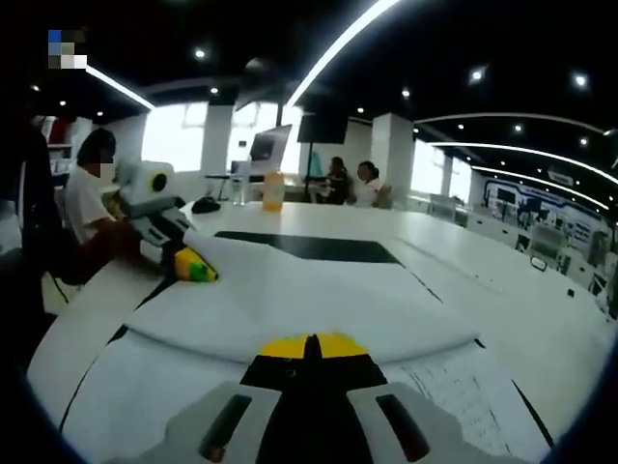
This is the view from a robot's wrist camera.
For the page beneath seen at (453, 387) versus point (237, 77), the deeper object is point (237, 77).
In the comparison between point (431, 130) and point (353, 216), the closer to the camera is point (353, 216).
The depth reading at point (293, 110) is 3.96 meters.
